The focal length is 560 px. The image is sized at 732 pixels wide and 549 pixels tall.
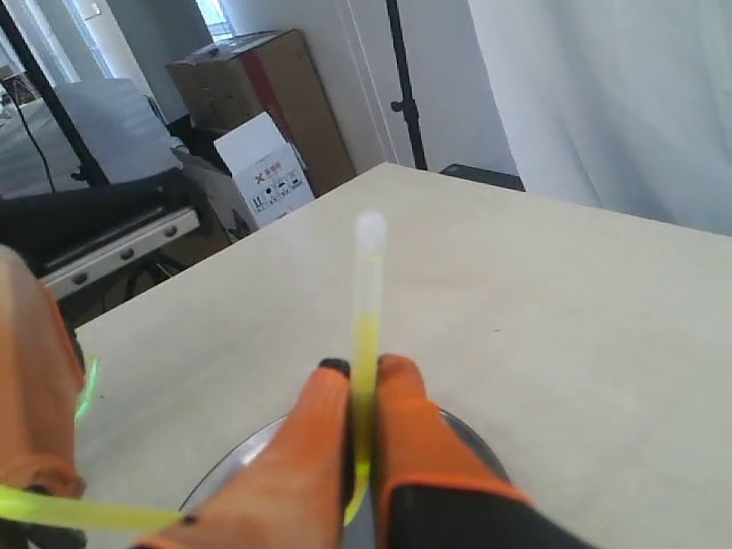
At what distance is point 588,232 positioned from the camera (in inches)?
25.45

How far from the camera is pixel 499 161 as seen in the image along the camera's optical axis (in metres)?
1.319

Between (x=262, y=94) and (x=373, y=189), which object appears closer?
(x=373, y=189)

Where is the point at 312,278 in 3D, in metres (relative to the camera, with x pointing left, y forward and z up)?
(0.069, 0.745, -0.037)

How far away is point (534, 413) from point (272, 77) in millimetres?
1504

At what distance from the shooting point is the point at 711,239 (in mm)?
575

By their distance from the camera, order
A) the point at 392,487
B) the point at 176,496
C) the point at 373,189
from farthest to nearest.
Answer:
the point at 373,189 > the point at 176,496 > the point at 392,487

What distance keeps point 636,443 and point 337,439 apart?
15.22 inches

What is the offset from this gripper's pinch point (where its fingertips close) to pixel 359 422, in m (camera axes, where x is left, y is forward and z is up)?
(0.000, -0.023, 0.002)

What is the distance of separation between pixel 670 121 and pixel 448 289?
362mm

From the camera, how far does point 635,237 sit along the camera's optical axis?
615 millimetres

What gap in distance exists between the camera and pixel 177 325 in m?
0.745

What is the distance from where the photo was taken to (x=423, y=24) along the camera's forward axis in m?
1.320

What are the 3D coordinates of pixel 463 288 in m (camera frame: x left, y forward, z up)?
(-0.109, 0.622, -0.042)

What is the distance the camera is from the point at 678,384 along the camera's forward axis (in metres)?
0.433

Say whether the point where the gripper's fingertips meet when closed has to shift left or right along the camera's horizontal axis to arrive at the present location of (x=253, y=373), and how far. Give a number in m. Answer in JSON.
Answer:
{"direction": "left", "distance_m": 0.118}

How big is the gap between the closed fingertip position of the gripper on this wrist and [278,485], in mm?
50

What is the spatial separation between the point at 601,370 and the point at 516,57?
552 millimetres

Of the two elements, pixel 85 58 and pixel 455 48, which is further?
pixel 85 58

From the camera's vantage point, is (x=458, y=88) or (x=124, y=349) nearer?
(x=124, y=349)

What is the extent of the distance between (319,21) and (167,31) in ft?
3.464

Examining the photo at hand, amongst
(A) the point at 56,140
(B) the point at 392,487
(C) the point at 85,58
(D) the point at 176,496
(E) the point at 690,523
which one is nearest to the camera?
(B) the point at 392,487

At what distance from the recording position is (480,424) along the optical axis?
0.453 m

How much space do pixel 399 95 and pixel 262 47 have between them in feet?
1.496

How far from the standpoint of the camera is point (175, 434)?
55.4 centimetres

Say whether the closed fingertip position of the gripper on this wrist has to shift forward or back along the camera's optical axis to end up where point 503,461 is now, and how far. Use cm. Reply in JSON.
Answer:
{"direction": "forward", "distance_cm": 29.8}

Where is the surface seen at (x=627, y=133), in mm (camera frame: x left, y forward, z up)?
(-355, 768, 159)
